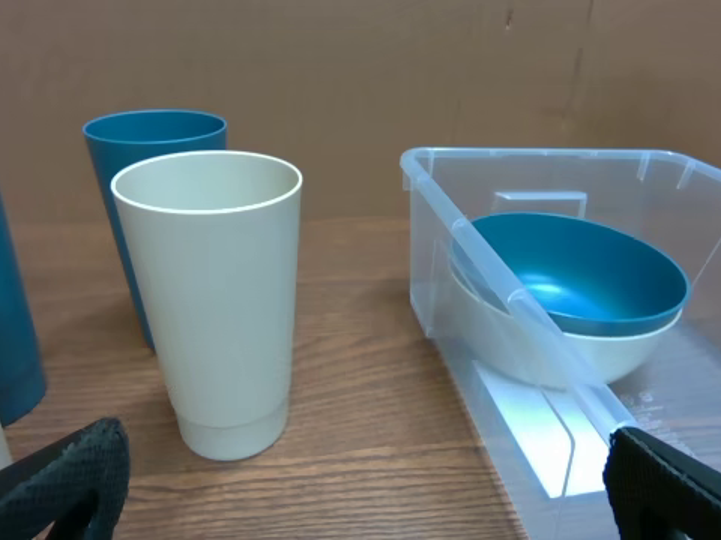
[request] Which of these two is further from the camera: point (153, 311), point (636, 357)? Return JSON.
[reply] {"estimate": "point (636, 357)"}
[request] Say whether point (168, 161) is located less than 100 millimetres from the camera that shot this. Return JSON.
[reply] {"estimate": false}
[request] Which one is farther, camera-wise: point (625, 452) or point (251, 144)? Return JSON.
[reply] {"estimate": "point (251, 144)"}
[request] Q: distance between point (250, 510) and point (168, 161) in mm? Return JSON.
[reply] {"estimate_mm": 196}
